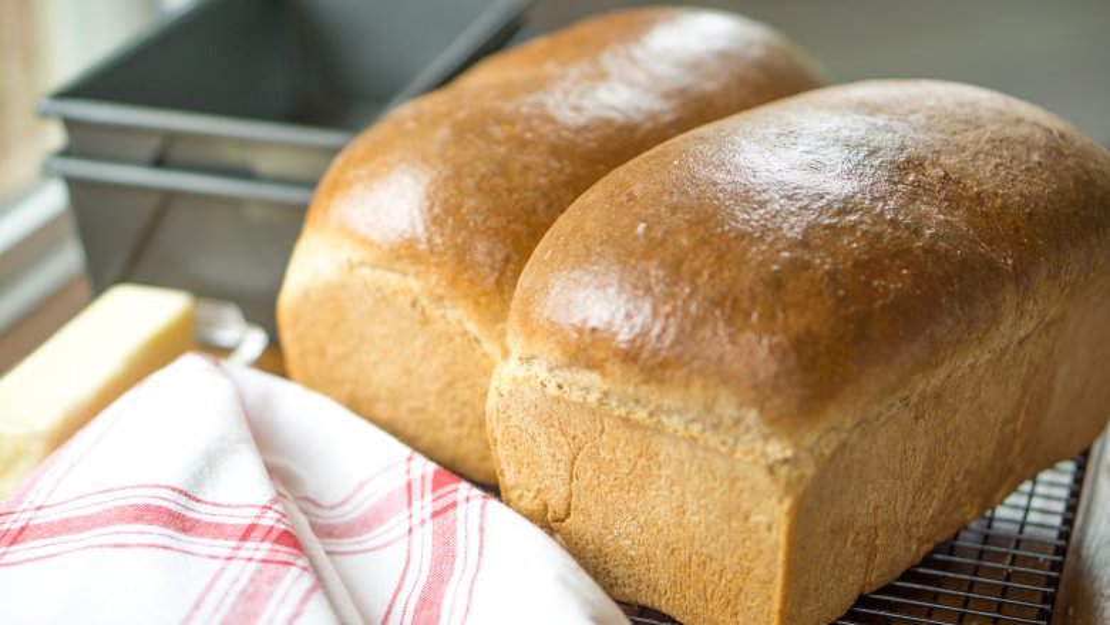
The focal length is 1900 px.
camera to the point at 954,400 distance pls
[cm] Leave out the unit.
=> 65.0
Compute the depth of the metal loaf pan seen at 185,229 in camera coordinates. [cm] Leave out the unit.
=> 83.6
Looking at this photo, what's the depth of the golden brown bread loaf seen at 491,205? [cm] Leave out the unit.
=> 69.6
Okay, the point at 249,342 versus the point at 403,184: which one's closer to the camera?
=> point at 403,184
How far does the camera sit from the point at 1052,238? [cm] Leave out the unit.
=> 66.4
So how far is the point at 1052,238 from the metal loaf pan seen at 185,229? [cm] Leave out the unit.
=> 37.7
